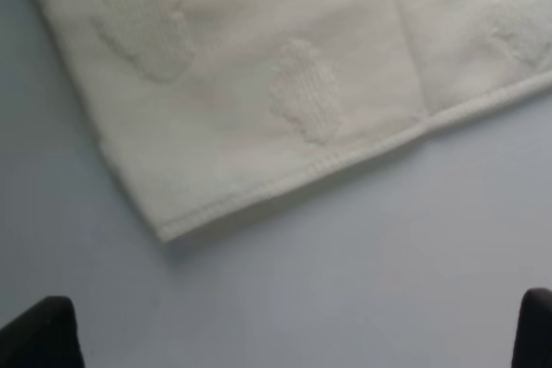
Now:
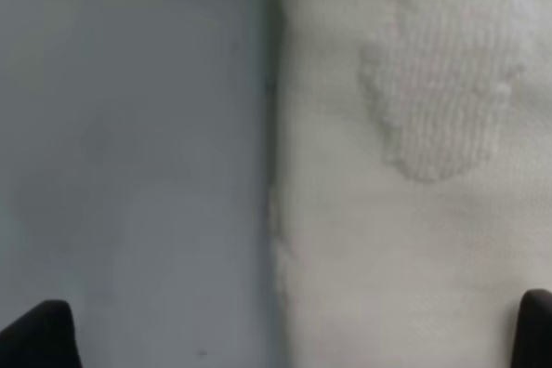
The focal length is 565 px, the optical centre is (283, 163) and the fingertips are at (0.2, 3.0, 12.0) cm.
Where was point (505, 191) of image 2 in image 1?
[213, 70]
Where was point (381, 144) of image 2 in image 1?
[133, 68]
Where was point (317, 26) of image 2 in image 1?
[64, 18]
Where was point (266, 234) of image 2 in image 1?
[95, 146]
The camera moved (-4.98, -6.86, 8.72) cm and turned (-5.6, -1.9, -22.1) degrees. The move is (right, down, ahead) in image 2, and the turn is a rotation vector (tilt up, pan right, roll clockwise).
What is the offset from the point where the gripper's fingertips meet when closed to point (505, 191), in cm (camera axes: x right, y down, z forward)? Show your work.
In image 1: (213, 70)
Lens distortion: small
Without the rotation = (213, 70) rotated by (5.6, 1.9, 22.1) degrees = (282, -3)
Parallax in x = 282 - 505 = -223 px
Pixels from centre = 282 - 283 = -1 px
Depth = (focal length × move right - pixels from centre × move ahead) / parallax = (565 × (-4.98) - (-1) × 8.72) / (-223) = (-2813.7 - (-8.72)) / (-223) = -2804.98 / (-223) = 12.6 cm
Right of the camera = (x - centre x) × depth / focal length = (505 - 283) × 12.6 / 565 = 5.0 cm
Down from the camera = (y - centre y) × depth / focal length = (191 - 163) × 12.6 / 565 = 0.6 cm
From the fingertips = (right, down, depth) - fingertips = (5.0, 0.6, 12.6) - (0.2, 3.0, 12.0) = (4.8, -2.4, 0.6) cm
Between the fingers? no
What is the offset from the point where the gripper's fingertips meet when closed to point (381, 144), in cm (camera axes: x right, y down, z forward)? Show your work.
In image 1: (133, 68)
Lens distortion: small
Without the rotation = (133, 68) rotated by (5.6, 1.9, 22.1) degrees = (207, -35)
Parallax in y = -35 - 144 = -179 px
Pixels from centre = -35 - 163 = -198 px
Depth = (focal length × move down - pixels from centre × move ahead) / parallax = (565 × (-6.86) - (-198) × 8.72) / (-179) = (-3875.9 - (-1726.56)) / (-179) = -2149.34 / (-179) = 12.0 cm
Right of the camera = (x - centre x) × depth / focal length = (381 - 283) × 12.0 / 565 = 2.1 cm
Down from the camera = (y - centre y) × depth / focal length = (144 - 163) × 12.0 / 565 = -0.4 cm
From the fingertips = (right, down, depth) - fingertips = (2.1, -0.4, 12.0) - (0.2, 3.0, 12.0) = (1.9, -3.4, 0.0) cm
Between the fingers? no
